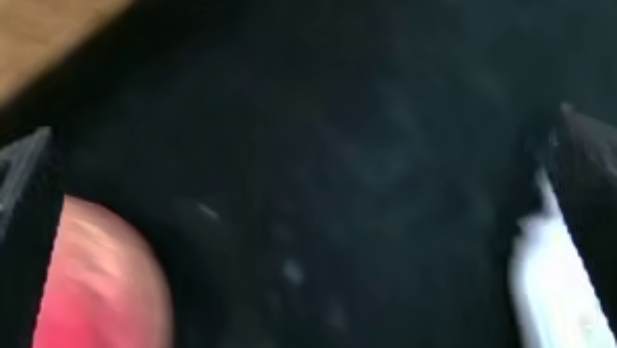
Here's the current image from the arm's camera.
> Work out how far pixel (286, 139) is from the camera's viewpoint. [cm]
Pixel (286, 139) sits about 23.3 centimeters away.
> How far is pixel (210, 106) from pixel (504, 218)? [cm]
~11.1 centimeters
> What's the depth of pixel (504, 218) in this frame? [cm]
24.4 centimeters, roughly.
> Estimate the camera's range to pixel (210, 106). [cm]
I'd say 23.0 centimeters.
> What is the distance between the camera and pixel (388, 11)? [cm]
24.6 centimeters or so.
> Could you work out the distance between pixel (456, 13) and pixel (286, 139)? [cm]
Straight line: 8.0 centimeters.
